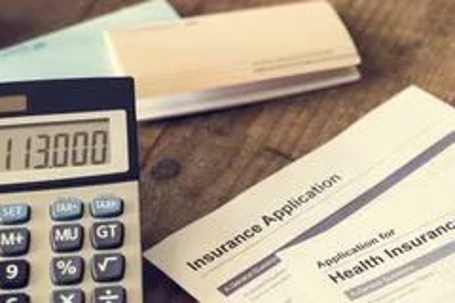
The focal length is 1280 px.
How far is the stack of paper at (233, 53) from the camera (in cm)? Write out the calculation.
Edges: (115, 71), (348, 30)
Physical span ≈ 16.2 cm
Span in the image = √((348 - 115)² + (71 - 30)²) = 237 px
Depth = focal length · physical span / span in the image = 1280 · 16.2 / 237 = 87.5 cm
